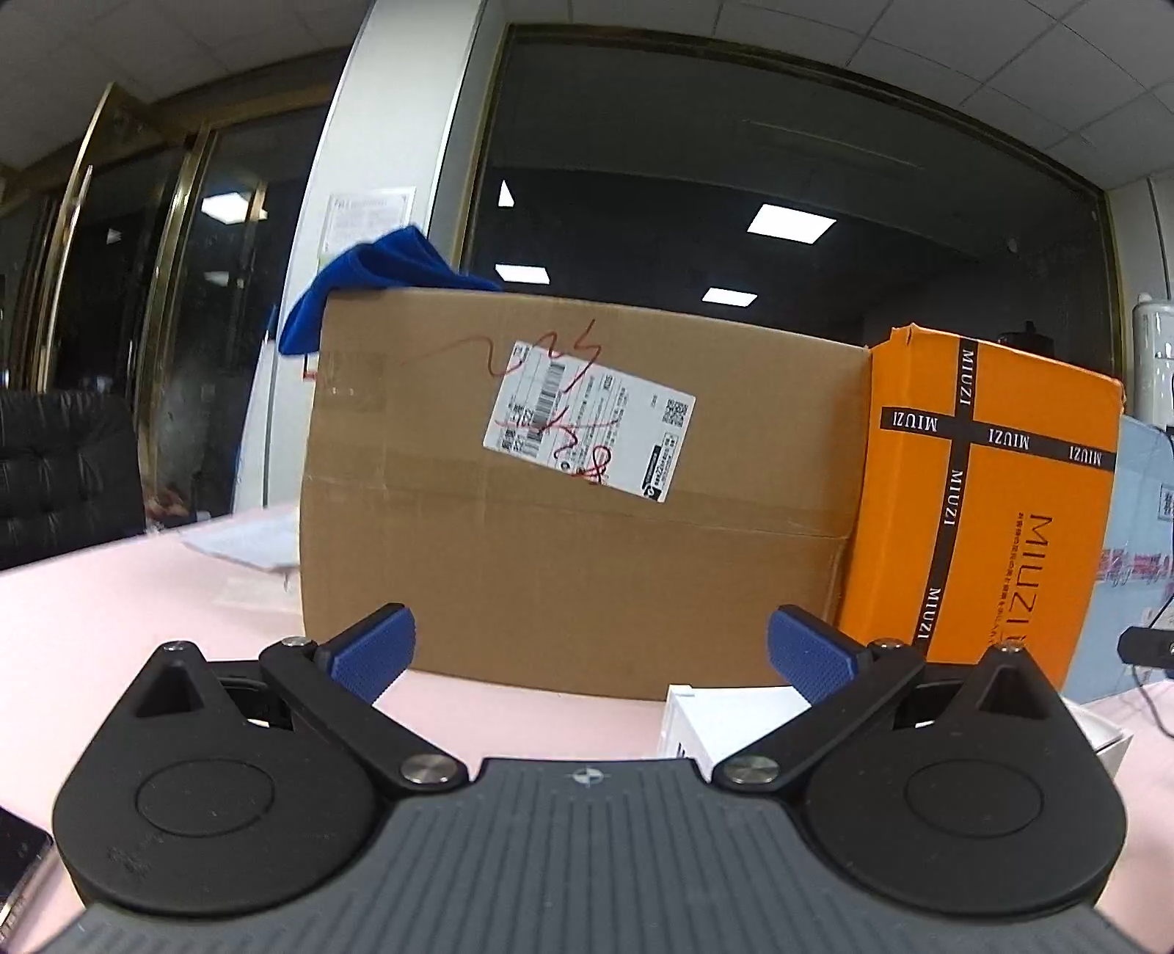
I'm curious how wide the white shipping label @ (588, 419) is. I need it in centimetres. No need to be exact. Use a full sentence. A gripper closing on the white shipping label @ (588, 419) needs an opening of about 8 centimetres.
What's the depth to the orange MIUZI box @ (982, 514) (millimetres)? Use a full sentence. Relative to the camera, the orange MIUZI box @ (982, 514) sits at a depth of 291 millimetres.
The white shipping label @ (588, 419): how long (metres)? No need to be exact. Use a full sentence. Along its longest axis, the white shipping label @ (588, 419) measures 0.13 metres.
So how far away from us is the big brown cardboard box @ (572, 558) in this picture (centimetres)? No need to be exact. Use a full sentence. The z-distance from the camera to the big brown cardboard box @ (572, 558) is 38 centimetres.
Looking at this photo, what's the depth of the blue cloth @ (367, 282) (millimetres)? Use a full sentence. The z-distance from the camera to the blue cloth @ (367, 282) is 353 millimetres.
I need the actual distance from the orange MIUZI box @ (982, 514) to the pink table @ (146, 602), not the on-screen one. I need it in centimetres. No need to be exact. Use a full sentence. The actual distance between the orange MIUZI box @ (982, 514) and the pink table @ (146, 602) is close to 69 centimetres.
